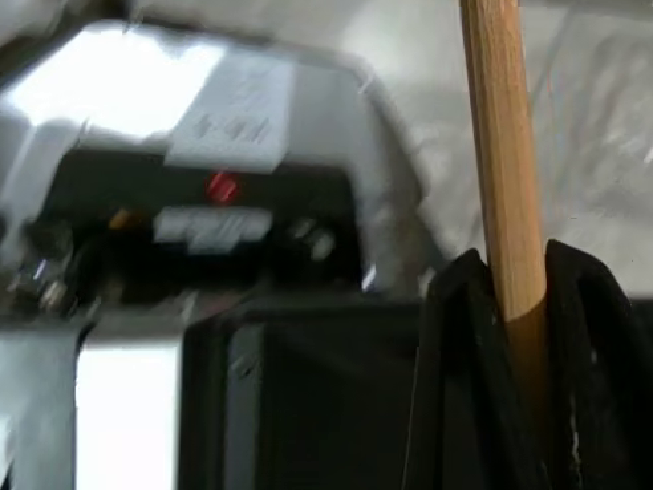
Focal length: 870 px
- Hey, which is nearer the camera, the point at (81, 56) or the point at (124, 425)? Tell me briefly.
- I'd say the point at (124, 425).
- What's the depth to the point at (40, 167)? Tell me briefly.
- I'd estimate 0.707 meters.
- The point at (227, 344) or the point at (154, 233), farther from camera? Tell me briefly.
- Farther: the point at (154, 233)
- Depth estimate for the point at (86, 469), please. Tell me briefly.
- 0.453 meters or so.
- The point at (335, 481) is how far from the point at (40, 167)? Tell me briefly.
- About 0.400 meters, straight-line.
